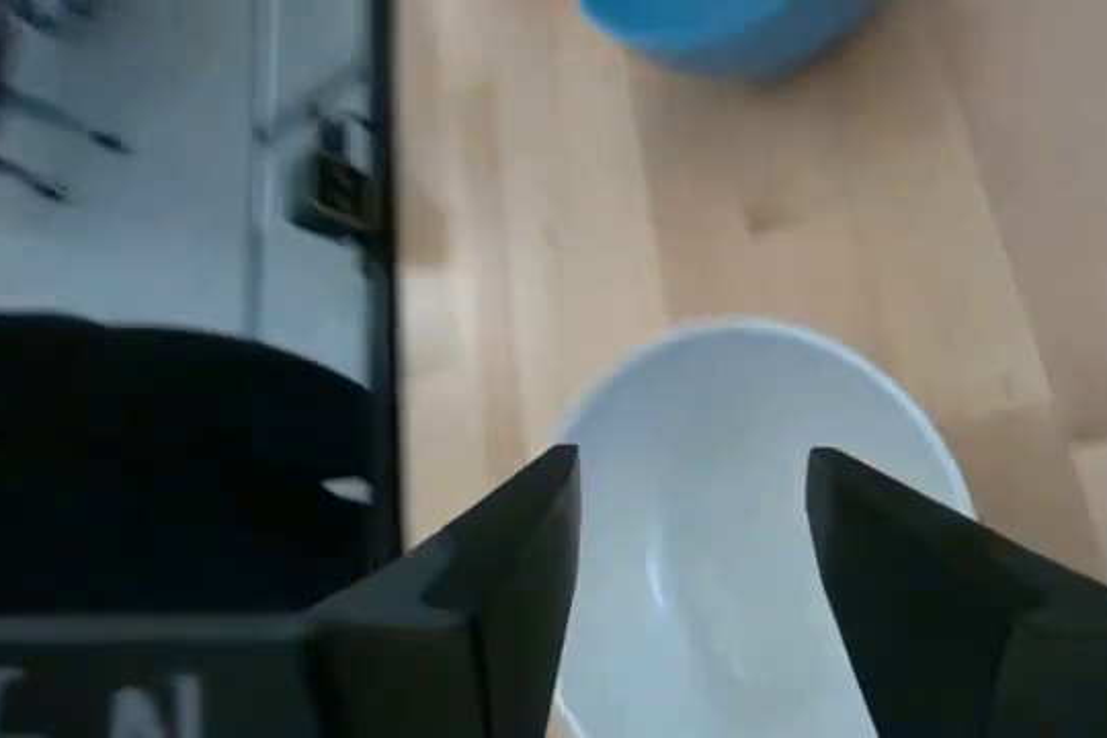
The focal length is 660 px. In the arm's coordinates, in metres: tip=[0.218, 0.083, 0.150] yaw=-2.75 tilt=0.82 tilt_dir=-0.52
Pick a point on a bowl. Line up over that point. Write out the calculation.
Bowl: pixel (702, 646)
Spot straight below the gripper: (917, 510)
Offset right in the image ≈ -0.091 m
Offset up in the image ≈ -0.055 m
Image right, in the arm's axes = (cos(yaw), sin(yaw)) = (cos(-2.75), sin(-2.75)) = (-0.924, -0.382)
Image up, in the arm's axes = (-sin(yaw), cos(yaw)) = (0.382, -0.924)
Move = offset right · image right + offset up · image up = -0.091 · (-0.924, -0.382) + (-0.055) · (0.382, -0.924) = (0.063, 0.086) m
Goal = tip + move = (0.218, 0.083) + (0.063, 0.086) = (0.281, 0.169) m
Length of the move = √(0.063² + 0.086²) = 0.107 m
Lined up to begin with (within 0.02 m)? 0.107 ≥ 0.02, so no
